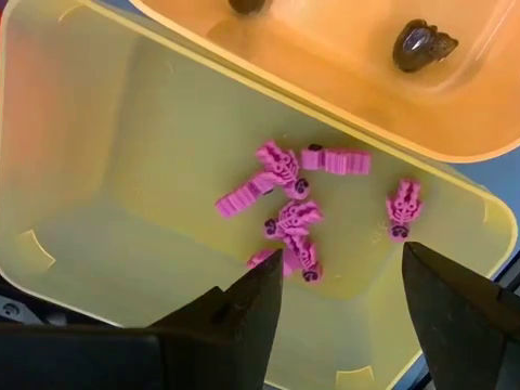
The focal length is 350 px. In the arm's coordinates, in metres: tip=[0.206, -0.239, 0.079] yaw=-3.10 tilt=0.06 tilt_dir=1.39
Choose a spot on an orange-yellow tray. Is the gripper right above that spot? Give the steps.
Orange-yellow tray: pixel (364, 75)
Where the gripper would land: (323, 171)
Error right in the picture ≈ 0.017 m
Error up in the picture ≈ 0.049 m
Picture right, in the arm's axes = (cos(yaw), sin(yaw)) = (cos(-3.10), sin(-3.10)) = (-0.999, -0.042)
Picture up, in the arm's axes = (-sin(yaw), cos(yaw)) = (0.042, -0.999)
Move = error right × picture right + error up × picture up = 0.017 × (-0.999, -0.042) + 0.049 × (0.042, -0.999) = (-0.015, -0.050) m
New position = tip + move = (0.206, -0.239) + (-0.015, -0.050) = (0.191, -0.289) m
Distance to move = √((-0.015)² + (-0.050)²) = 0.052 m
Lined up (within 0.02 m)? 0.052 ≥ 0.02, so no
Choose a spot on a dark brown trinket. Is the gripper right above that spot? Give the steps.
Dark brown trinket: pixel (424, 46)
Where the gripper would land: (323, 171)
Error right in the picture ≈ 0.040 m
Error up in the picture ≈ 0.061 m
Picture right, in the arm's axes = (cos(yaw), sin(yaw)) = (cos(-3.10), sin(-3.10)) = (-0.999, -0.042)
Picture up, in the arm's axes = (-sin(yaw), cos(yaw)) = (0.042, -0.999)
Move = error right × picture right + error up × picture up = 0.040 × (-0.999, -0.042) + 0.061 × (0.042, -0.999) = (-0.037, -0.063) m
New position = tip + move = (0.206, -0.239) + (-0.037, -0.063) = (0.169, -0.302) m
Distance to move = √((-0.037)² + (-0.063)²) = 0.073 m
Lined up (within 0.02 m)? 0.073 ≥ 0.02, so no
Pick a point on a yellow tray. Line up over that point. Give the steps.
Yellow tray: pixel (83, 195)
Where the gripper would land: (323, 171)
Error right in the picture ≈ -0.131 m
Error up in the picture ≈ -0.012 m
Picture right, in the arm's axes = (cos(yaw), sin(yaw)) = (cos(-3.10), sin(-3.10)) = (-0.999, -0.042)
Picture up, in the arm's axes = (-sin(yaw), cos(yaw)) = (0.042, -0.999)
Move = error right × picture right + error up × picture up = -0.131 × (-0.999, -0.042) + (-0.012) × (0.042, -0.999) = (0.130, 0.017) m
New position = tip + move = (0.206, -0.239) + (0.130, 0.017) = (0.336, -0.222) m
Distance to move = √(0.130² + 0.017²) = 0.131 m
Lined up before moving (within 0.02 m)? 0.131 ≥ 0.02, so no
